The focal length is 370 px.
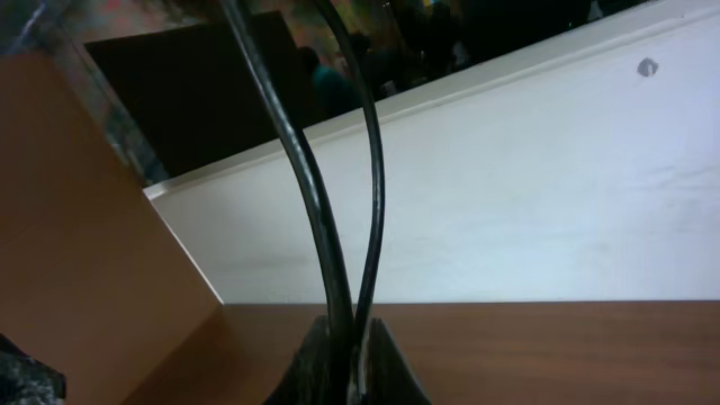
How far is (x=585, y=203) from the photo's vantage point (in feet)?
1.661

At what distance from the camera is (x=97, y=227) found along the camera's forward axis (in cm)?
83.6

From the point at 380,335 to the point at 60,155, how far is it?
986 millimetres

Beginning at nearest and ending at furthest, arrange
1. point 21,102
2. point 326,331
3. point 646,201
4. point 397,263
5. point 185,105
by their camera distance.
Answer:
point 326,331, point 646,201, point 397,263, point 21,102, point 185,105

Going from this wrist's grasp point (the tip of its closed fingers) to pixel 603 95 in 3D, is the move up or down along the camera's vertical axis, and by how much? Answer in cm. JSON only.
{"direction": "up", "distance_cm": 16.4}

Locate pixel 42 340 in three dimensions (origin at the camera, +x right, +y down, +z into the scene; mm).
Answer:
(-633, 278, 728)

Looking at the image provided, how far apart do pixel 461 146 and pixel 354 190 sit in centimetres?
21.4

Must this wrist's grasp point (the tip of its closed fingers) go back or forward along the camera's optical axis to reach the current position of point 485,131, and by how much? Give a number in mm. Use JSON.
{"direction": "forward", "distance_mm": 425}

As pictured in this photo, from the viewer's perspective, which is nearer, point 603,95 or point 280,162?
point 603,95

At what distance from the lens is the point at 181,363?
881 mm

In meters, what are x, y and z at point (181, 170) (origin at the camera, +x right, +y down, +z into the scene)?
(-0.470, -0.084, 0.977)

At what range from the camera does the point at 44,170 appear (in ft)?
2.532

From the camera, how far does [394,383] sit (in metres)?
0.061

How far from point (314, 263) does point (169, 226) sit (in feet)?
1.479

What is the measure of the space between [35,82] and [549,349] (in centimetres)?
112.2

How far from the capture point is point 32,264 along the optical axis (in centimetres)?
73.0

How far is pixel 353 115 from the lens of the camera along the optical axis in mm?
615

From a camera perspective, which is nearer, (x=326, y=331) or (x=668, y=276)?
(x=326, y=331)

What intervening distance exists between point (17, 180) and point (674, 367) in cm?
113.7

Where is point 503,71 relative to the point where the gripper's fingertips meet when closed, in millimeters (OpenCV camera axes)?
(194, -207, 385)

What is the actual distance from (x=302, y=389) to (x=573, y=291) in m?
0.640

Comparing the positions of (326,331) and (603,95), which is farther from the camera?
(603,95)

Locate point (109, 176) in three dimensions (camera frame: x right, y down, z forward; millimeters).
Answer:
(-599, -63, 879)

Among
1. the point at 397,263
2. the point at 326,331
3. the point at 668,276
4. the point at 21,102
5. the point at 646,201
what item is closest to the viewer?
the point at 326,331

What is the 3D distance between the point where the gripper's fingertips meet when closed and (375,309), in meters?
0.705

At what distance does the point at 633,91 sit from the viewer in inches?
16.68

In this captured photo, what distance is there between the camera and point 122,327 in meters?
0.847
